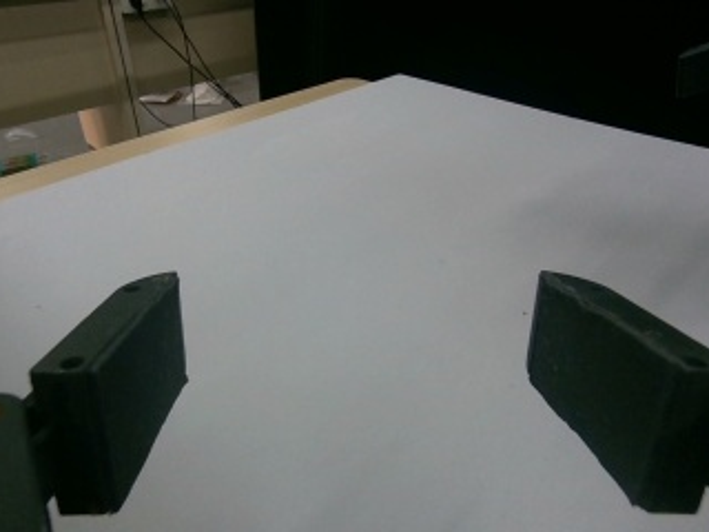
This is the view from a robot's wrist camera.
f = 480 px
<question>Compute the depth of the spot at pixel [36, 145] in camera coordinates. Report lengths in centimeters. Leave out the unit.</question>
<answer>197</answer>
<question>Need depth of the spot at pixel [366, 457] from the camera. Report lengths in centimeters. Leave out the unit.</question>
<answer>22</answer>
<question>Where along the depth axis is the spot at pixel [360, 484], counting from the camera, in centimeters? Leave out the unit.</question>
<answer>21</answer>
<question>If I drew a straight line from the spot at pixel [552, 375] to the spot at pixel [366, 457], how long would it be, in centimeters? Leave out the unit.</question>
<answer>14</answer>
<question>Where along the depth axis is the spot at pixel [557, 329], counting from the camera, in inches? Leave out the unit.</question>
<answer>4</answer>
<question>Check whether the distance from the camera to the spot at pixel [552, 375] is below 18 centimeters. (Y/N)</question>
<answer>Y</answer>
